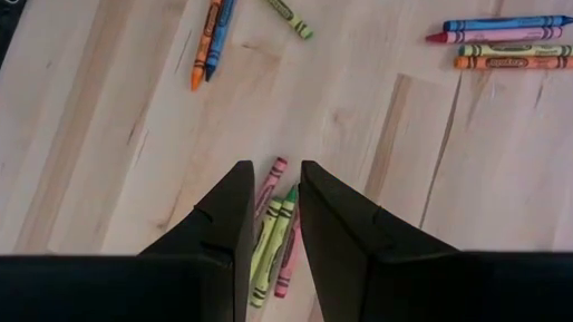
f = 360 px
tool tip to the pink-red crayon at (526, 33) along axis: 16.9 centimeters.
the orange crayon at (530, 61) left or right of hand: Right.
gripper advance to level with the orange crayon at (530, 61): 16.0 centimeters.
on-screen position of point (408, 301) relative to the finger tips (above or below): Below.
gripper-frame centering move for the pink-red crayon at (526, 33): 19.0 centimeters to the right / 2.3 centimeters up.
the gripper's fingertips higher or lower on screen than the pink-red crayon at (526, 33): Lower.
